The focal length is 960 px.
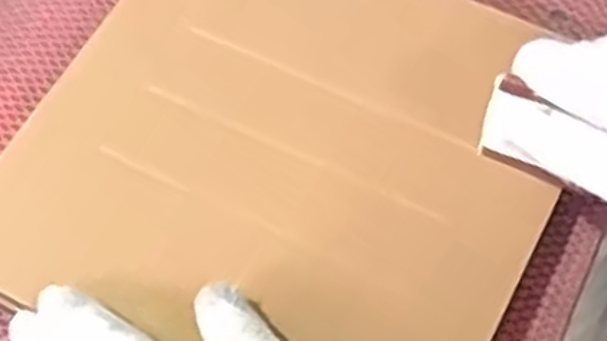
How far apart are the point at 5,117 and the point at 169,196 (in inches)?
4.91

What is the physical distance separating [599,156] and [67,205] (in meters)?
0.240

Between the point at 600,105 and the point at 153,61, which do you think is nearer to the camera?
the point at 600,105

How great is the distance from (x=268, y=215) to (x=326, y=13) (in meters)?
0.114

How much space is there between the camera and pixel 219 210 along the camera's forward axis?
1.451 feet

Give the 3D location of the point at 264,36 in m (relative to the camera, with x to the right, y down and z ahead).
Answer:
(-0.020, -0.068, 0.485)

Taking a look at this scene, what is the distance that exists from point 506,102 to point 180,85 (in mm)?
161

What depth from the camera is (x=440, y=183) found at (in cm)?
44.2

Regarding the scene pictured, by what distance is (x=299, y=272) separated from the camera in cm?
42.5

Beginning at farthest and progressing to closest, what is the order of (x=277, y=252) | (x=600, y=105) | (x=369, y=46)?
(x=369, y=46) → (x=277, y=252) → (x=600, y=105)

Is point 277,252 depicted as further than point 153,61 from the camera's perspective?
No

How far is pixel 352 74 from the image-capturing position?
1.555 ft

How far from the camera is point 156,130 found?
18.26 inches

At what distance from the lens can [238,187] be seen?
0.448m

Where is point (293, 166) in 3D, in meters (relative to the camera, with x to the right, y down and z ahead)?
(-0.005, -0.002, 0.454)

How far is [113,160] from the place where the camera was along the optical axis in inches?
17.99

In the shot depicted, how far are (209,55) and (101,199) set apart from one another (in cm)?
9.2

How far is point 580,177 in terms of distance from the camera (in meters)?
0.395

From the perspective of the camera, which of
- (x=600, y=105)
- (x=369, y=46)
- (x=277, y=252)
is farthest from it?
(x=369, y=46)

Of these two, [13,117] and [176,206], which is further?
[13,117]

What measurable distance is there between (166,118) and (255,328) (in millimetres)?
130

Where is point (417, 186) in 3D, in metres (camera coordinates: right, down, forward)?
(0.053, 0.007, 0.443)

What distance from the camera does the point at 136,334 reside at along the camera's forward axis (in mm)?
387
